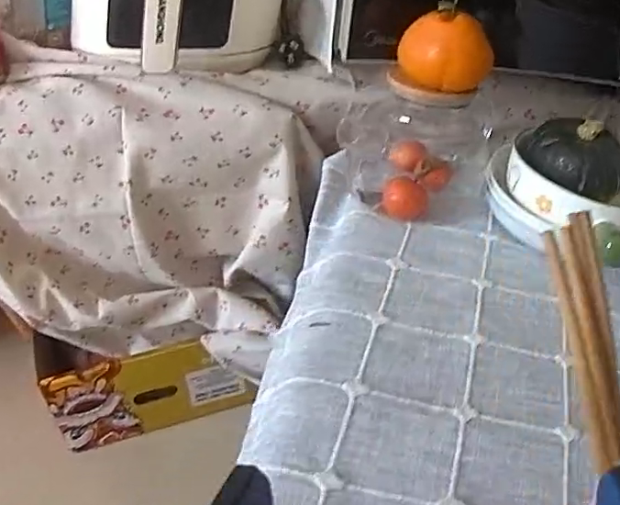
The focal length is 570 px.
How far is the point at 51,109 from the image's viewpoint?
518mm

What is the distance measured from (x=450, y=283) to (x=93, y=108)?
382mm

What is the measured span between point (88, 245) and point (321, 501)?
394 mm

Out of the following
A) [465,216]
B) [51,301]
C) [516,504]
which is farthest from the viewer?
[51,301]

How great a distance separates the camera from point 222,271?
66.0cm

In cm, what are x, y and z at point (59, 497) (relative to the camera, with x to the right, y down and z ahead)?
(-32.7, 28.3, 60.7)

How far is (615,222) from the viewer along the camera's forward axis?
1.411 feet

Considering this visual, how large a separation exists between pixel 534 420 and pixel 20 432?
2.175ft

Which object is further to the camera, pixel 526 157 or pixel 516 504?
pixel 526 157

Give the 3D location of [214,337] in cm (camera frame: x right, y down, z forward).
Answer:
(-11.2, 9.4, 64.2)

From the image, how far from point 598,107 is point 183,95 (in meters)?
0.489

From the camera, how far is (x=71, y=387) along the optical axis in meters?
0.593

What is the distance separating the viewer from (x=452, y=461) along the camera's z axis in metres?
0.314

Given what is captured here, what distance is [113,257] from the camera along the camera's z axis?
58.3 centimetres

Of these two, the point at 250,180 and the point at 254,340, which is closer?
the point at 250,180

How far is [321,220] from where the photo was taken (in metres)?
0.542

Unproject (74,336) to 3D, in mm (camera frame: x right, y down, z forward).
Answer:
(-278, 87, 615)

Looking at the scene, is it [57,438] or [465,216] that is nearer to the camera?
[465,216]

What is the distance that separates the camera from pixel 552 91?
61.0 cm

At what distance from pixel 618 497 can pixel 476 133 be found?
465 mm

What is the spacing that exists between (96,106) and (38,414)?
0.433 metres

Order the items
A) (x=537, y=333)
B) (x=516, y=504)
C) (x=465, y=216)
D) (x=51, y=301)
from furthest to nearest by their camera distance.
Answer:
(x=51, y=301)
(x=465, y=216)
(x=537, y=333)
(x=516, y=504)

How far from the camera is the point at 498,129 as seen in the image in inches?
24.85
